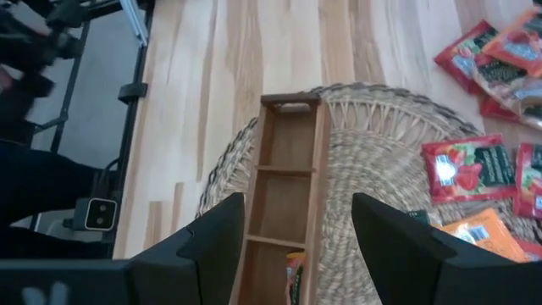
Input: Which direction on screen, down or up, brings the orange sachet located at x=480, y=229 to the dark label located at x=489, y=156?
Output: Up.
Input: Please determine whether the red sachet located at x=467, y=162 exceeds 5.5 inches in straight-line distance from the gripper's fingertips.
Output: Yes.
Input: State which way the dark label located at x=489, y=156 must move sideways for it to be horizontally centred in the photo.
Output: Left.
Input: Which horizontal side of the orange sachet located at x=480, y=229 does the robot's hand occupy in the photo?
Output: Left.
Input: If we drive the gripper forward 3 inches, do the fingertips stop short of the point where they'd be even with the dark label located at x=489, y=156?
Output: Yes.
